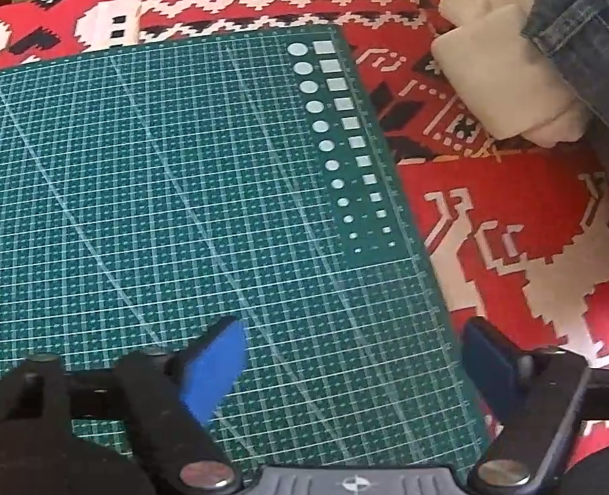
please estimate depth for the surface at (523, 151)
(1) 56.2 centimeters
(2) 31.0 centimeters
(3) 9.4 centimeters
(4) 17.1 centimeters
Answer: 2
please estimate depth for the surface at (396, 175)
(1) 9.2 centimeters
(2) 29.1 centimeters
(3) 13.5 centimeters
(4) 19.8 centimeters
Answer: 2
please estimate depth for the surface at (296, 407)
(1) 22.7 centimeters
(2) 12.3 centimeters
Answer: 1
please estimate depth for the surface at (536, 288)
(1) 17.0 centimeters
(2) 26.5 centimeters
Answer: 2
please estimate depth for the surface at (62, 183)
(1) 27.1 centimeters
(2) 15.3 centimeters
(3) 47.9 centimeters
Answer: 1
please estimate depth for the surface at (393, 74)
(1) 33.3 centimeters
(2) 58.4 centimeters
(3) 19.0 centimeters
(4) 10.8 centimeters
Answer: 1
